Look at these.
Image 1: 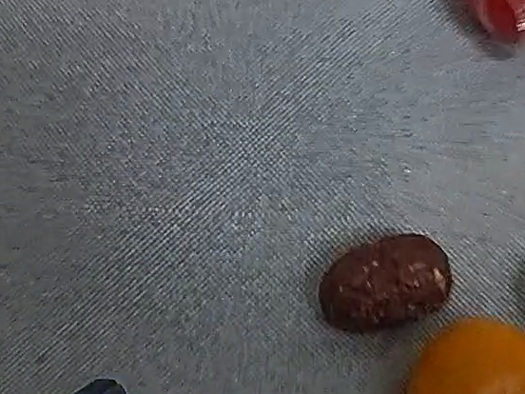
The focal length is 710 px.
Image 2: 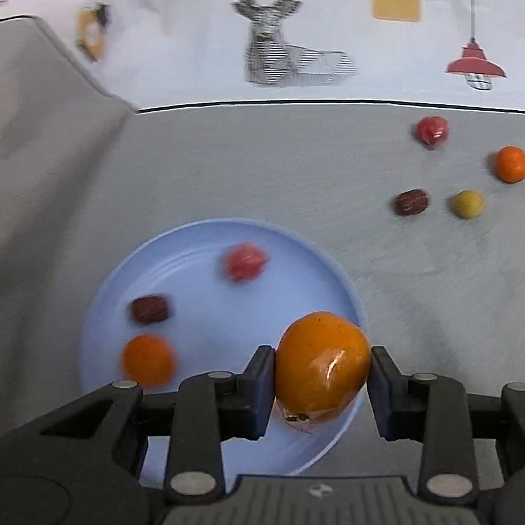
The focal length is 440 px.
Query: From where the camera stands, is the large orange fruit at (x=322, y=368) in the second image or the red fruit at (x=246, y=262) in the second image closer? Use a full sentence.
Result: The nearer to the camera, of the large orange fruit at (x=322, y=368) in the second image and the red fruit at (x=246, y=262) in the second image, is the large orange fruit.
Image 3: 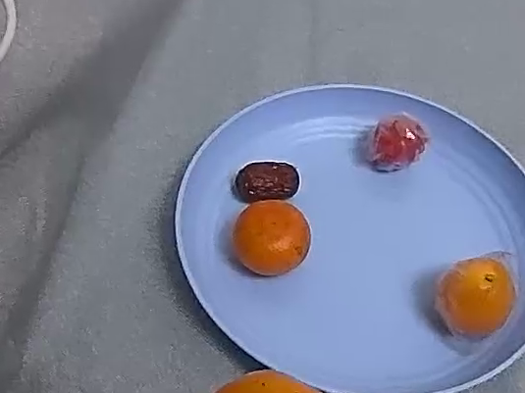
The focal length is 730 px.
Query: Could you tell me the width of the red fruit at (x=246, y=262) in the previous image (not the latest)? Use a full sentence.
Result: The breadth of the red fruit at (x=246, y=262) in the previous image (not the latest) is about 32 millimetres.
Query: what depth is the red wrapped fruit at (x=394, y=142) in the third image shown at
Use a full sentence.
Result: The camera is separated from the red wrapped fruit at (x=394, y=142) in the third image shown by 397 millimetres.
